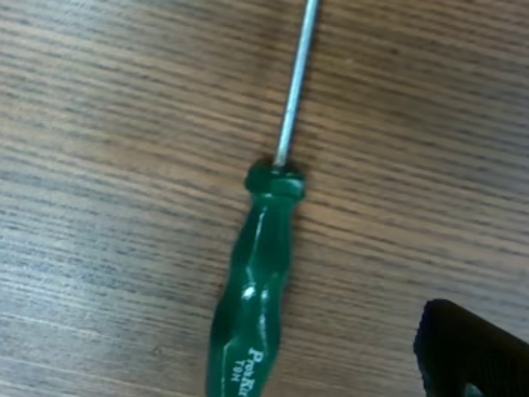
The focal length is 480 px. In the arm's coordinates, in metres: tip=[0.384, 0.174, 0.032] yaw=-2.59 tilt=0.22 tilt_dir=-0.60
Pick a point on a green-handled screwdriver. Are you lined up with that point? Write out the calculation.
Green-handled screwdriver: at (245, 329)
Going straight down, the gripper lands at: (207, 229)
Gap right in the picture ≈ 0.011 m
Gap up in the picture ≈ -0.020 m
Picture right, in the arm's axes = (cos(yaw), sin(yaw)) = (cos(-2.59), sin(-2.59)) = (-0.852, -0.524)
Picture up, in the arm's axes = (-sin(yaw), cos(yaw)) = (0.524, -0.852)
Move = gap right × picture right + gap up × picture up = 0.011 × (-0.852, -0.524) + (-0.020) × (0.524, -0.852) = (-0.020, 0.011) m
New position = tip + move = (0.384, 0.174) + (-0.020, 0.011) = (0.364, 0.185) m
Length of the move = √((-0.020)² + 0.011²) = 0.023 m
Lined up (within 0.02 m)? 0.023 ≥ 0.02, so no
